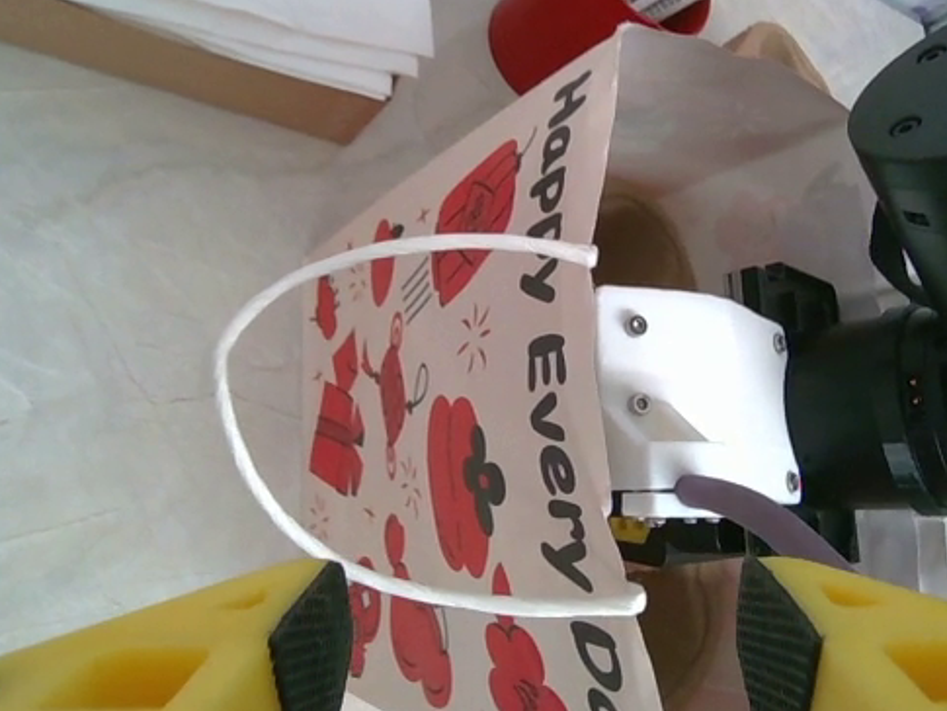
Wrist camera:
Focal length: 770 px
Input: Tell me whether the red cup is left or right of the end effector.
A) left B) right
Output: B
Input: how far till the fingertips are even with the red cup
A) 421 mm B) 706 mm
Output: A
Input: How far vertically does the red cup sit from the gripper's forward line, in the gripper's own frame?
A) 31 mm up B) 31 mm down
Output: A
